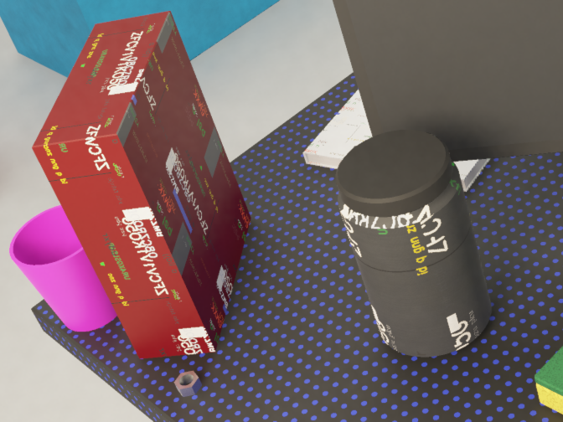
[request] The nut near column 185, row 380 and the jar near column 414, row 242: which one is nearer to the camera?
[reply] the jar
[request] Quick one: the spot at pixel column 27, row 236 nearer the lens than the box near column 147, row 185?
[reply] no
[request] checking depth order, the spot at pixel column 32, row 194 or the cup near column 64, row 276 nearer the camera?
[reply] the cup near column 64, row 276
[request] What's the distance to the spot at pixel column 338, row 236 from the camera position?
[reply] 0.945 m
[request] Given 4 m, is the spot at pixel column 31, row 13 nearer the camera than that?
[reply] yes
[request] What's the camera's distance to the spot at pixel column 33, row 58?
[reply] 2.884 m
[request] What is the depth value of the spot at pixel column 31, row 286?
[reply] 2.194 m
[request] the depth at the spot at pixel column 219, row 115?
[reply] 2.470 m
